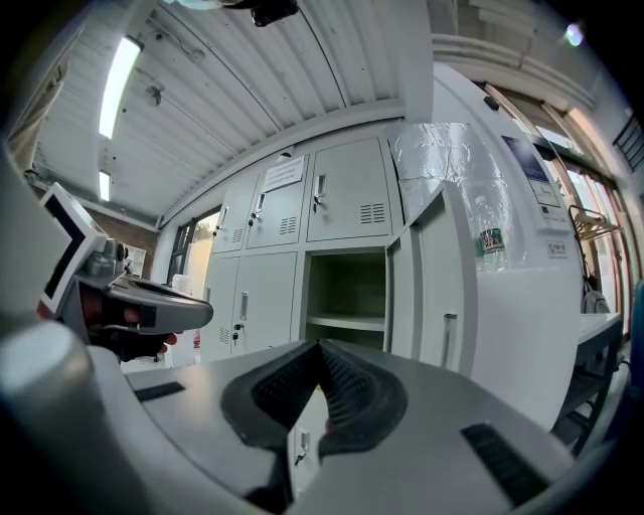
Query: Is the spot at 441,182 or the spot at 197,163 the nearer one?
Result: The spot at 441,182
Query: I'd like to know the distance between the spot at 198,237 and the spot at 267,264. Round it.
Result: 106 inches
Query: What's the range from the camera to the spot at 198,237? Round it.
Result: 90 inches
Query: In this picture, how far from the camera is the spot at 267,264? Round it.
Result: 20 inches
Query: depth from camera for the spot at 209,260
Round it.
Result: 27 inches
Query: How far does the spot at 338,287 lie from the point of view of this shot? Round it.
Result: 32 inches
